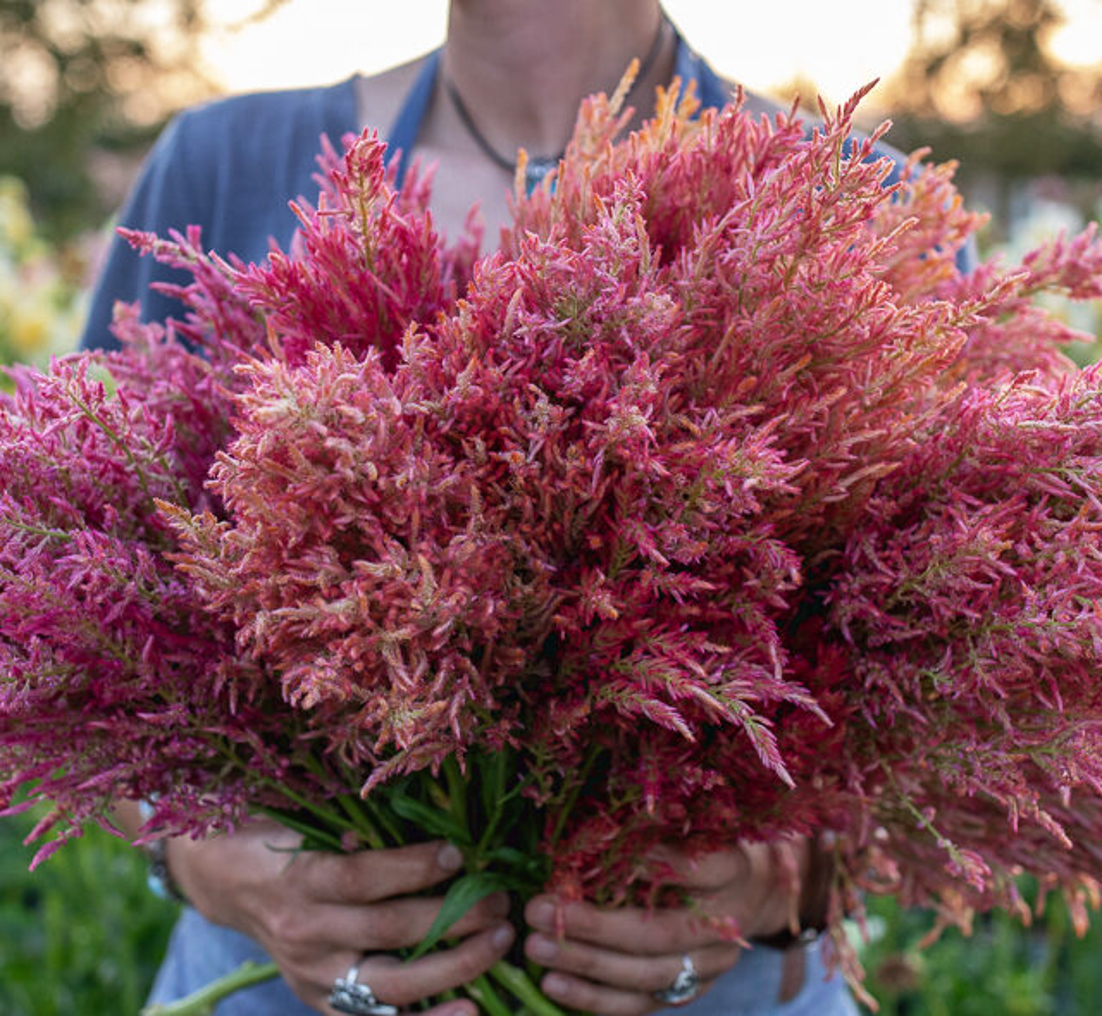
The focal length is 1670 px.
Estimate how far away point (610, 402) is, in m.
0.669
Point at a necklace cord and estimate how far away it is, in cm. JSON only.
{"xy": [555, 159], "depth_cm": 107.2}
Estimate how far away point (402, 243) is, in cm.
72.8
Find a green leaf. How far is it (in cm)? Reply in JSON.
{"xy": [460, 904], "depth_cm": 81.1}
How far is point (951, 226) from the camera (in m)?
0.795
